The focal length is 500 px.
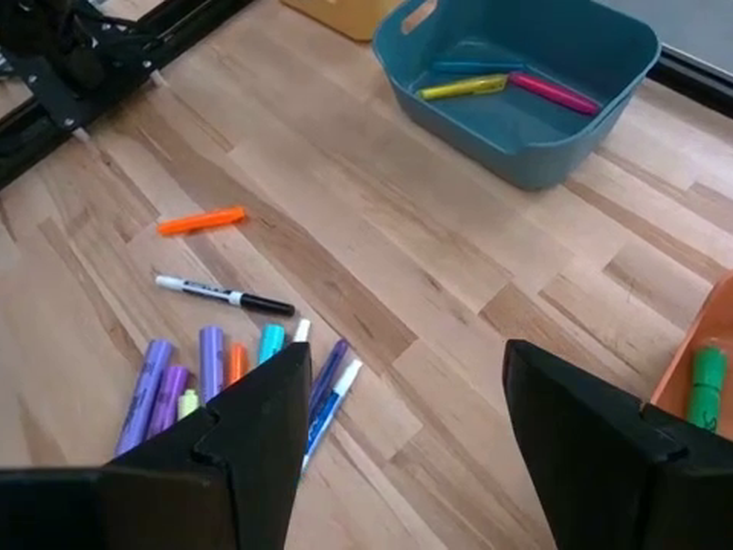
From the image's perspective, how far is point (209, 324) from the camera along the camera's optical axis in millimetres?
425

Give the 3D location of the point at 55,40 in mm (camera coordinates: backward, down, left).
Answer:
(-493, -236, 313)

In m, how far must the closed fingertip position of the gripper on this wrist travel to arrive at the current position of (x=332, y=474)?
0.276

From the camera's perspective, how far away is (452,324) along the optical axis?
38.4 cm

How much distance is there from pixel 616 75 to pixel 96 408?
1.707 feet

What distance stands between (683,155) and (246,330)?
393 mm

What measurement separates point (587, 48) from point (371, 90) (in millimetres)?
203

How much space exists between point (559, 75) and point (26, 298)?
0.551 m

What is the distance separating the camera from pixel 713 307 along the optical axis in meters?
0.307

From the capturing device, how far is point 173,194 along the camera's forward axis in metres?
0.498

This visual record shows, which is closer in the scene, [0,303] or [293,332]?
[293,332]

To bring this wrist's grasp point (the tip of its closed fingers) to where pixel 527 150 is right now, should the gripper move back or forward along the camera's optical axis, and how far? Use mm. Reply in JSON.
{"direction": "forward", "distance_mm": 244}

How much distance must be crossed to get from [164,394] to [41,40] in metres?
0.383

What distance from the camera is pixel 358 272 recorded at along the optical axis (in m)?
0.419

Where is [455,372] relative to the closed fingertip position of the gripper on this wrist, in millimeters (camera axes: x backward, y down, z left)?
(-259, 53, -56)

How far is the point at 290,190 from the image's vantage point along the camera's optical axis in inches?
18.55

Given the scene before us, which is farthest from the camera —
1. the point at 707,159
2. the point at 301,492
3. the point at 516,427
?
the point at 707,159

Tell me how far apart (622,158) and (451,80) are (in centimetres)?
17.7

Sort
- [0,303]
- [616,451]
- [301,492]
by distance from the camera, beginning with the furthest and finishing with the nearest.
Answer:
[0,303]
[301,492]
[616,451]

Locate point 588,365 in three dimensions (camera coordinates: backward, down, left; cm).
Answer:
(-35.2, 6.5, -15.9)

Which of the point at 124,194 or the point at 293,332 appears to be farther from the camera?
the point at 124,194

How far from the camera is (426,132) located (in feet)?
1.541

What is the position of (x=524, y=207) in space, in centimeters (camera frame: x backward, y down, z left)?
(-41.7, -5.7, -13.3)

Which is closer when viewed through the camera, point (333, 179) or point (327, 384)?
point (327, 384)

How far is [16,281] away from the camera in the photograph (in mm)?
487

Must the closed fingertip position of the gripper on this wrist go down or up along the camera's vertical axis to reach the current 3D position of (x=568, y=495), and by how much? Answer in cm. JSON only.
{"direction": "down", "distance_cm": 1.7}

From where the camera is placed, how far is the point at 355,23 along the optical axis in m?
0.516
